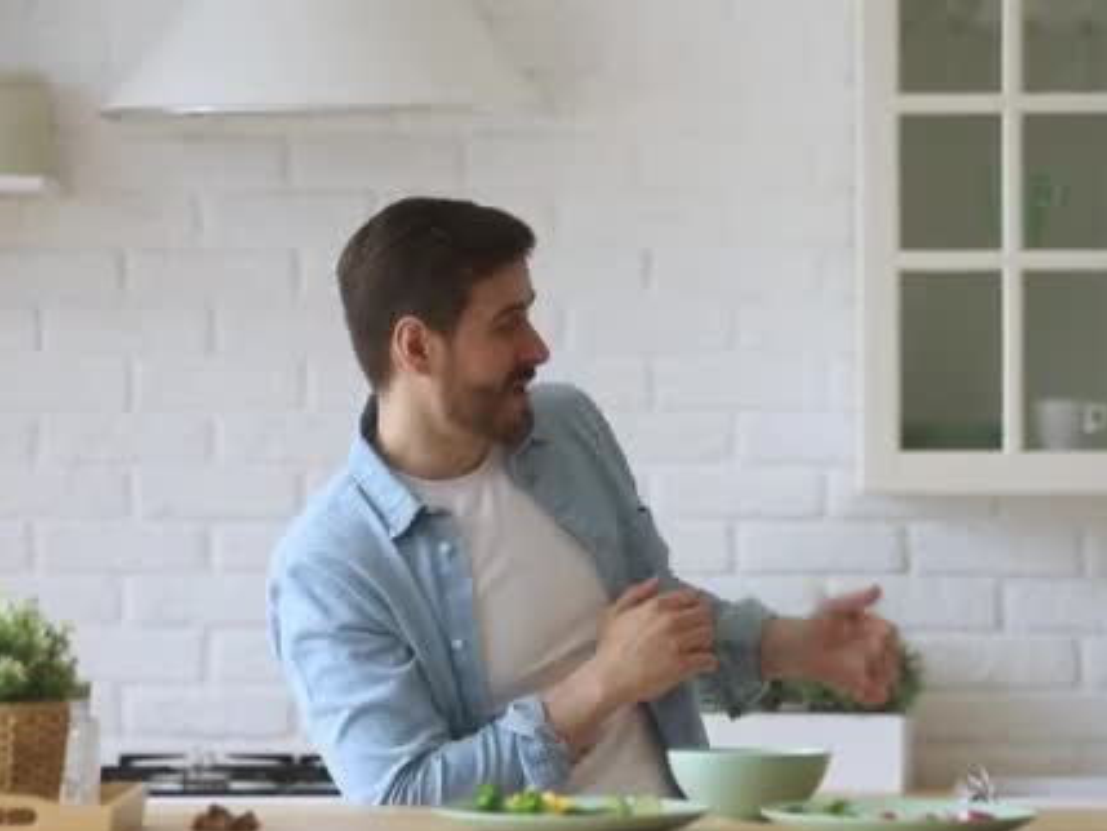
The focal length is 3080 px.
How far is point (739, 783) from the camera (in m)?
3.064
